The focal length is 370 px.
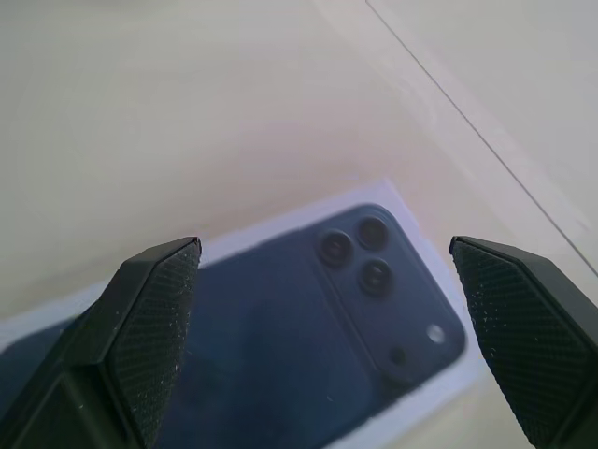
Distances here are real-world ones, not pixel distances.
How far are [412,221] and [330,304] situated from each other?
0.071m

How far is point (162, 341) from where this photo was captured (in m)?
0.074

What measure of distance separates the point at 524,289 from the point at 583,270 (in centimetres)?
19.1

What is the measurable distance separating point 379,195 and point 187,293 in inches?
5.37

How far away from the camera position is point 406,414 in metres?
0.144

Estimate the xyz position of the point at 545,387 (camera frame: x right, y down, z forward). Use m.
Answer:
(0.045, 0.029, 0.065)

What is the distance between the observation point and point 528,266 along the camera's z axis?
0.240 ft

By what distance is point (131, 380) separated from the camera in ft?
0.203

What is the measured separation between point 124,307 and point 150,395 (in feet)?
0.059

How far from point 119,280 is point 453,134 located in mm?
240

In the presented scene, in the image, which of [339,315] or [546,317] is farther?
[339,315]

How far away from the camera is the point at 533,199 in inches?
9.22

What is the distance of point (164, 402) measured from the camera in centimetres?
7.4

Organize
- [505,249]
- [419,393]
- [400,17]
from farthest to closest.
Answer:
1. [400,17]
2. [419,393]
3. [505,249]

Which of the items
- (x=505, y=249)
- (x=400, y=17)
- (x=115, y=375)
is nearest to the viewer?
(x=115, y=375)

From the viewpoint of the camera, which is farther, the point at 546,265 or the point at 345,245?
the point at 345,245

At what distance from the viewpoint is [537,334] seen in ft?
0.220

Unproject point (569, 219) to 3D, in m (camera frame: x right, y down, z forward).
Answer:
(0.175, -0.003, 0.231)

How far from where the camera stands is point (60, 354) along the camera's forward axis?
0.184 feet

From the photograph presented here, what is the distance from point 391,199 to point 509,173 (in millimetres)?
99

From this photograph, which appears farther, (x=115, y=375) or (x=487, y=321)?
(x=487, y=321)

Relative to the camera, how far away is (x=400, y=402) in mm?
145

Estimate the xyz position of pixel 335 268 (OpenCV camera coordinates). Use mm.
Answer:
(19, 20, 168)
